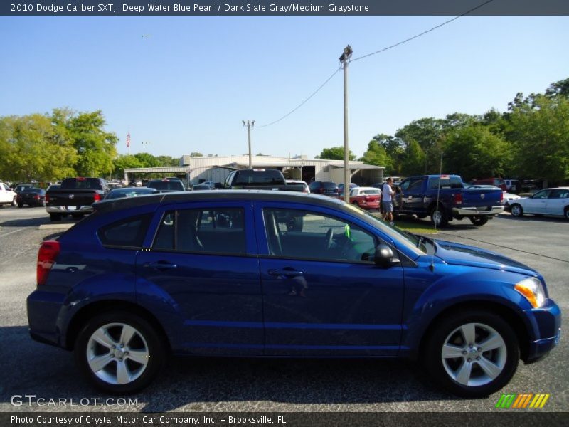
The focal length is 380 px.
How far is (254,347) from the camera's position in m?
3.17

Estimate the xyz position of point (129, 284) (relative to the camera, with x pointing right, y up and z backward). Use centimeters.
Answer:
(-127, -58, -313)

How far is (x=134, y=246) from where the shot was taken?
3.25 meters

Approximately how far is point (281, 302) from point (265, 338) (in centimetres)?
33

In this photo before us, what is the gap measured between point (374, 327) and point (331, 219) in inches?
37.9

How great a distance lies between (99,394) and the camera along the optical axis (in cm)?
321

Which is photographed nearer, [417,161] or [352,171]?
[352,171]

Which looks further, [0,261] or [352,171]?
[352,171]

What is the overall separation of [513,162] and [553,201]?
20.6m

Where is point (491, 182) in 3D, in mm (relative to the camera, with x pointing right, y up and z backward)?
(22888, 3427, -42375)

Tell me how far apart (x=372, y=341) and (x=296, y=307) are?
69 centimetres

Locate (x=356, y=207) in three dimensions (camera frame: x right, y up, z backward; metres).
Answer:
(0.73, 0.06, -3.86)

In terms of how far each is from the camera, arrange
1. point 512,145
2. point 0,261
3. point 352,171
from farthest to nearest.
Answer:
1. point 352,171
2. point 512,145
3. point 0,261

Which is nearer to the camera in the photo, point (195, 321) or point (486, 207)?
point (195, 321)

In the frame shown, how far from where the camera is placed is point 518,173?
3631 cm

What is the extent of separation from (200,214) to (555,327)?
3161mm

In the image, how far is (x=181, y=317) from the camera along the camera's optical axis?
3148 millimetres

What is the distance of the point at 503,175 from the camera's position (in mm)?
48469

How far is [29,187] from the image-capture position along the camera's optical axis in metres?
32.1

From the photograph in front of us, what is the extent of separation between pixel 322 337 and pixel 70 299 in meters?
2.10

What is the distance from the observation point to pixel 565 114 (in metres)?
32.6

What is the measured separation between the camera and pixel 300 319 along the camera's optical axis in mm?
3129

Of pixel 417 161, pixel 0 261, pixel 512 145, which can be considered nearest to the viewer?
pixel 0 261
